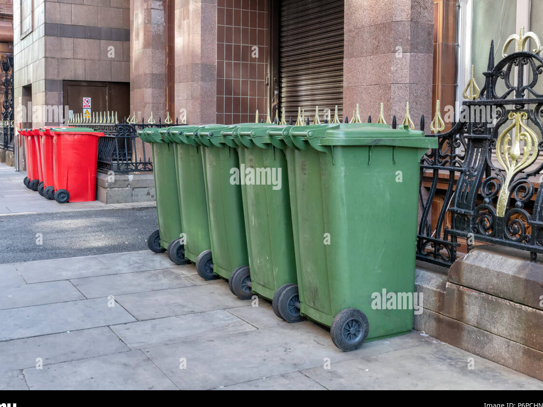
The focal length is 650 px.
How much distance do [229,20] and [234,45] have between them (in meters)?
0.57

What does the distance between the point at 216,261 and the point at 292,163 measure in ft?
6.00

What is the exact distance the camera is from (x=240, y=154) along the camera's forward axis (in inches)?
230

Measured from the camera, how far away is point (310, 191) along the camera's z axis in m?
4.91

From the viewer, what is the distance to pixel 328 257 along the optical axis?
4.79 meters

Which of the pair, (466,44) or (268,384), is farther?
(466,44)

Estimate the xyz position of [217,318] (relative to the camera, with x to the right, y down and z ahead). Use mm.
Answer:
(-461, 974, 5512)

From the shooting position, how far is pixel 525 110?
4.73 m

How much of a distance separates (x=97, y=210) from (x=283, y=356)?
26.7 ft

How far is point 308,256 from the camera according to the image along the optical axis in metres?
5.02

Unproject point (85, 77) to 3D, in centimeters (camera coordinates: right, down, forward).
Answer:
(-531, -360, 1843)

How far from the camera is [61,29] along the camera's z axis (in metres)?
18.1

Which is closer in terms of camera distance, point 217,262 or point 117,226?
point 217,262

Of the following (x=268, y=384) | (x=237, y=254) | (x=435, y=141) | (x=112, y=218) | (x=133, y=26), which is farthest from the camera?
(x=133, y=26)

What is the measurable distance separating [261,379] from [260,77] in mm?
11973

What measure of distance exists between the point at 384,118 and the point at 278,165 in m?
4.02

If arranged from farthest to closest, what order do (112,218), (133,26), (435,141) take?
1. (133,26)
2. (112,218)
3. (435,141)

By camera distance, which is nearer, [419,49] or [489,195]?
[489,195]

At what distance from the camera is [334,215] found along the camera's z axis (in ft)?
15.4

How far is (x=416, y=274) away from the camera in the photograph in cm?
528

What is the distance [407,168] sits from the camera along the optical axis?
4.96 m

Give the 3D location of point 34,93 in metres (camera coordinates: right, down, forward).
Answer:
(-7.21, -3.35, 19.62)

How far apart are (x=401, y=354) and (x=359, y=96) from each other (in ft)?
17.9
